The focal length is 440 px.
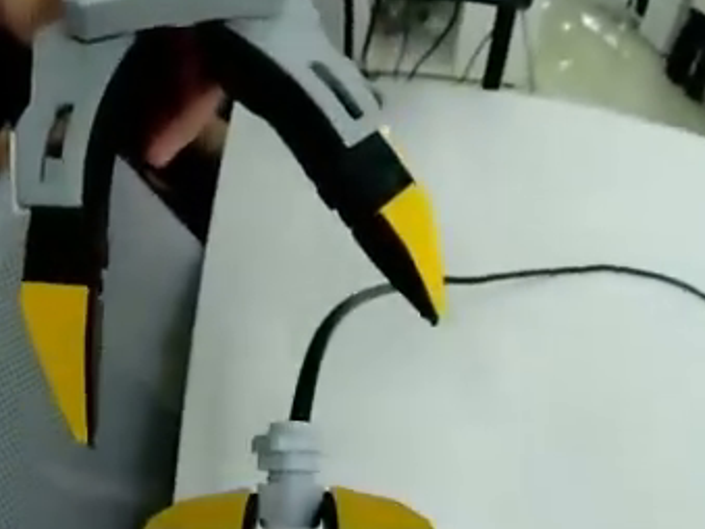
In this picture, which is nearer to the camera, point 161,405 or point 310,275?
point 161,405

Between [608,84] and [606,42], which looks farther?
[606,42]

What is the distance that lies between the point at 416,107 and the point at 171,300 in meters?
0.365

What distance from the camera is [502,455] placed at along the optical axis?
28.1cm

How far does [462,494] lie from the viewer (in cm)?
26.3

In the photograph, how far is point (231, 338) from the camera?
1.035 feet

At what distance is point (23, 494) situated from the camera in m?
0.180

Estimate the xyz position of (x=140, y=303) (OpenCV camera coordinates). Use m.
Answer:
(-0.155, 0.028, 0.296)

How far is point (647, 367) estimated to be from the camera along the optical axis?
0.330m

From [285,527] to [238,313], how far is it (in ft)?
0.787

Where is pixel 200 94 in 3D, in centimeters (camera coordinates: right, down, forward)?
(-5.5, -6.4, 14.9)

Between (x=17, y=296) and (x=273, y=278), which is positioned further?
(x=273, y=278)

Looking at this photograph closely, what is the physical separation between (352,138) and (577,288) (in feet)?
1.062

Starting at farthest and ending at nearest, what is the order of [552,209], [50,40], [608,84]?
[608,84] → [552,209] → [50,40]

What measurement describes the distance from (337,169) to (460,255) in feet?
0.869

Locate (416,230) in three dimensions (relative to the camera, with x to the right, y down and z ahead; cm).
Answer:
(2.1, -1.1, 14.2)

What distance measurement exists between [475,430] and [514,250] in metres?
0.173

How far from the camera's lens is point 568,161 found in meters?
0.484

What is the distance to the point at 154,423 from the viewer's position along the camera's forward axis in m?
0.280

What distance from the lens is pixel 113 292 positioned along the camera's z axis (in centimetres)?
27.4

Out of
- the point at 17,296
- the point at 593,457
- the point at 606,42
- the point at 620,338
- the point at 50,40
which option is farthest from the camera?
the point at 606,42

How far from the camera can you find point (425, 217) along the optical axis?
14.4 cm

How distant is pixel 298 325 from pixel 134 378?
0.421ft
